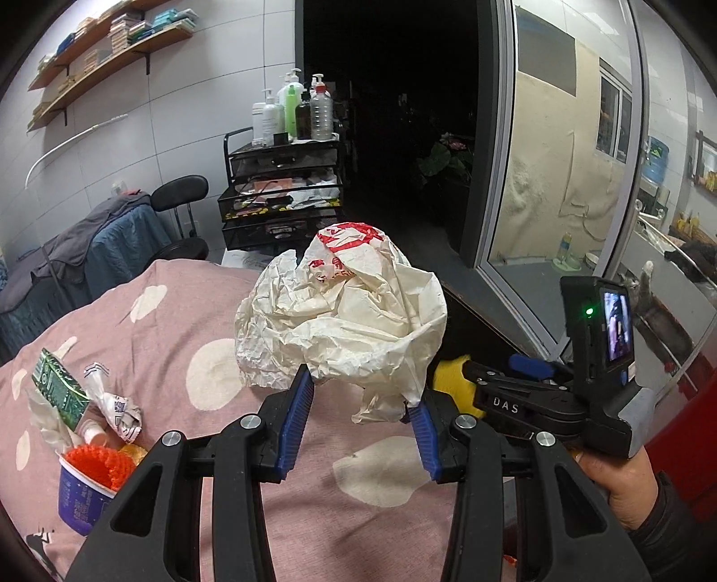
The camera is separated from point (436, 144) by 196.6 cm.
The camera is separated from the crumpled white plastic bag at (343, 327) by 10.7 cm.
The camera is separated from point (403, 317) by 11.0 cm.
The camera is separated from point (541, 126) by 107.6 cm.
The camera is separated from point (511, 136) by 111.1 cm.
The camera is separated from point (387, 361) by 9.3 cm.
